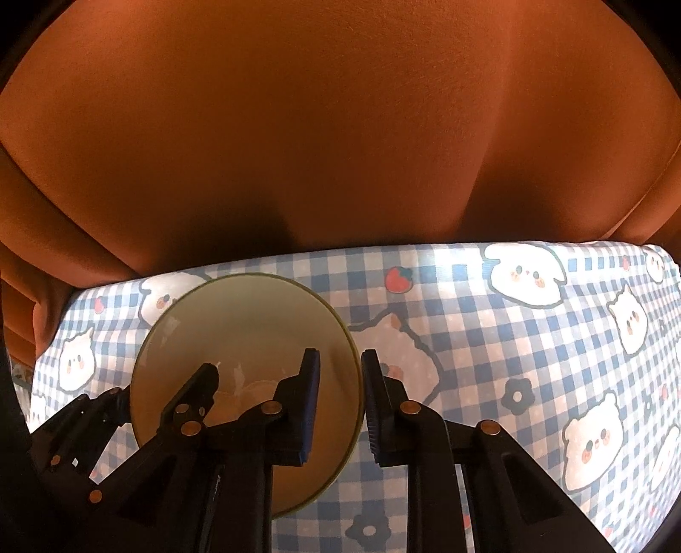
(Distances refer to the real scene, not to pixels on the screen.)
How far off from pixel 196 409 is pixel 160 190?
147mm

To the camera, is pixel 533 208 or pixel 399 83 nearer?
pixel 399 83

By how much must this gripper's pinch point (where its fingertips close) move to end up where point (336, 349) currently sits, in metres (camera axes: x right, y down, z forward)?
(-0.002, -0.010, -0.011)

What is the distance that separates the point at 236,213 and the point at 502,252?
0.750ft

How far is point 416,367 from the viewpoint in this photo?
172mm

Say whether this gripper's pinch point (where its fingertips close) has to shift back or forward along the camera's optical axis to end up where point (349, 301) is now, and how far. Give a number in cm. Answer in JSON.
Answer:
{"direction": "forward", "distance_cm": 7.3}

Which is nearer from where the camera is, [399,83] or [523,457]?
[523,457]

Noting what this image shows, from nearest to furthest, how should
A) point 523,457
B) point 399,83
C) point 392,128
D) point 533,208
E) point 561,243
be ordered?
point 523,457 < point 399,83 < point 392,128 < point 533,208 < point 561,243

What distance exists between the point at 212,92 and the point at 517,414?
0.28 m

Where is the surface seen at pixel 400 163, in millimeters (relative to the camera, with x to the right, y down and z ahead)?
(39, -81, 150)

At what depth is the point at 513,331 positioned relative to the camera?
177 mm

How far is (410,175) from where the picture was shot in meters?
0.16

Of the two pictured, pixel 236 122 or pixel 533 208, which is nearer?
pixel 236 122

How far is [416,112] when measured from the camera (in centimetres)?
11.4

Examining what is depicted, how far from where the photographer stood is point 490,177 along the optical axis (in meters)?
0.15

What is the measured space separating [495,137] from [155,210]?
9.71 inches

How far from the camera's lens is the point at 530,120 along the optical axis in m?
0.10

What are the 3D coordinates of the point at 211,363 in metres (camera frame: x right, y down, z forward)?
(-0.075, 0.043, 0.139)

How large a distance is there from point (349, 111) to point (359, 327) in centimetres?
14.4

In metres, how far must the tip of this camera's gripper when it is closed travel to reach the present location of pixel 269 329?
0.04

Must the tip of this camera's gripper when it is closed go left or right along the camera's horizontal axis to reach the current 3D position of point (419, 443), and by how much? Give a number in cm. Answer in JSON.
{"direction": "right", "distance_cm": 2.1}

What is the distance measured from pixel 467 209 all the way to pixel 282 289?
0.520 feet

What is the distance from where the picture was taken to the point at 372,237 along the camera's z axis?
21.7 centimetres

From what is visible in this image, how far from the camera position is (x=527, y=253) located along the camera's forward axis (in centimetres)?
20.3

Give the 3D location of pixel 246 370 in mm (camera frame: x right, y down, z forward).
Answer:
(-54, 47, 143)

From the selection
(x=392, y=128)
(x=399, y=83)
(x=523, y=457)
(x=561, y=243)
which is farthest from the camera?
(x=561, y=243)

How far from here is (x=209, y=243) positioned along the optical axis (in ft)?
0.68
